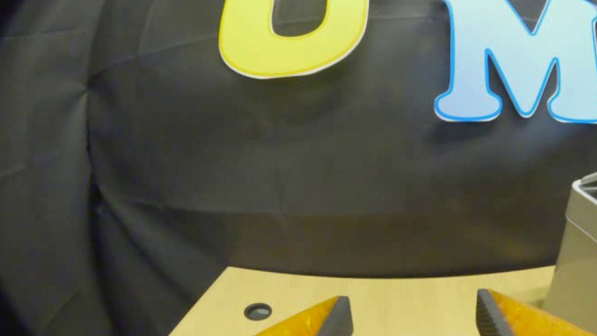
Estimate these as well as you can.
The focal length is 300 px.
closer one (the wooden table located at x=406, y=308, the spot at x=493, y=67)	The spot at x=493, y=67.
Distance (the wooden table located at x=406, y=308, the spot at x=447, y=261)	140 millimeters.
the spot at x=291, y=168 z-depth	548 millimeters.
